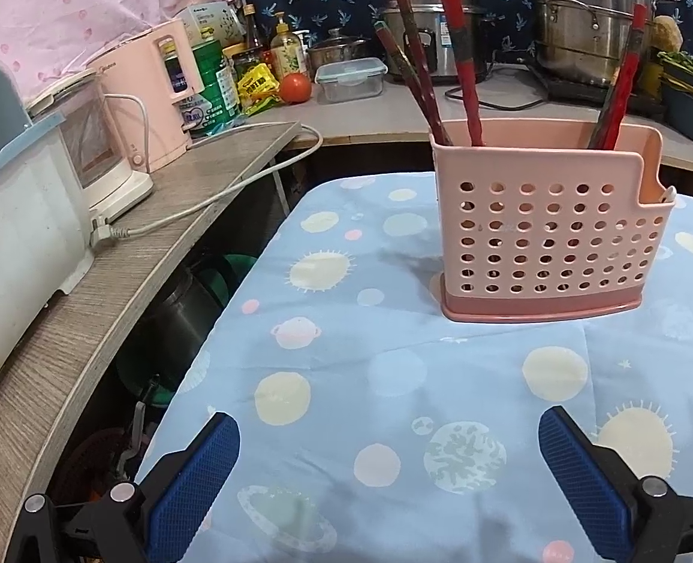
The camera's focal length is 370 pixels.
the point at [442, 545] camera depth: 17 centimeters.
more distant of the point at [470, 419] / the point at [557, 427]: The point at [470, 419].
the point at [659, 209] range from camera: 19 centimeters.
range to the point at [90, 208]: 44 centimeters.
